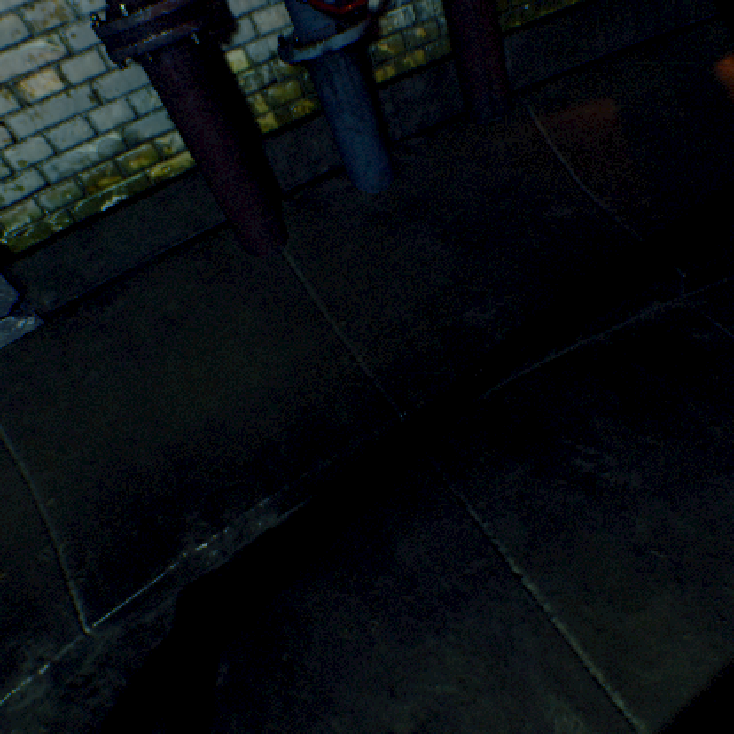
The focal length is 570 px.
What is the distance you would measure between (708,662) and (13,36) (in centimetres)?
293

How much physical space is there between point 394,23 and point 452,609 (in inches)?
97.9

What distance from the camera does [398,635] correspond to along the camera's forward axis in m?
1.44

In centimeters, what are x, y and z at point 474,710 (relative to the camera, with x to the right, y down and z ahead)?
(25, 78, 124)

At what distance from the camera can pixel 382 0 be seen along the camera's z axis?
257cm

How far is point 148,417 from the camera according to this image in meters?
2.25

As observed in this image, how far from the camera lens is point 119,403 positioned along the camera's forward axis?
2308 millimetres

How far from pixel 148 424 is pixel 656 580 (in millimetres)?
1804

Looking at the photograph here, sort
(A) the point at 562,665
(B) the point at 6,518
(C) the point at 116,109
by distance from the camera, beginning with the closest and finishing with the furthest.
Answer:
(A) the point at 562,665, (B) the point at 6,518, (C) the point at 116,109

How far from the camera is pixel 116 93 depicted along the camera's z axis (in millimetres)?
2436

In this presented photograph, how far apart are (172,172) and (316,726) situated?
2281mm

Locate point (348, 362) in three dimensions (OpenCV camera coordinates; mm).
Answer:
(-59, -13, 2164)

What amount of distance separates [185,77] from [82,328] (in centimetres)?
108

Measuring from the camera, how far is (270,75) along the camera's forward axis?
2600 mm

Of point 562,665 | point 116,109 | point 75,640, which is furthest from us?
point 116,109

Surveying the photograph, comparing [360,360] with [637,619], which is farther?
[360,360]

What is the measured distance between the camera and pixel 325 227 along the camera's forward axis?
261cm

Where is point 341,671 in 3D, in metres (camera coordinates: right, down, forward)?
(-0.06, 0.77, 1.43)

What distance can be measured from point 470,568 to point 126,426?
4.71 ft

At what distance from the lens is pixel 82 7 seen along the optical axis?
2.27 m

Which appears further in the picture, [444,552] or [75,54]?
[75,54]

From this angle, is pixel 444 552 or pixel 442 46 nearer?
pixel 444 552

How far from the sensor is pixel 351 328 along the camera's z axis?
89.7 inches
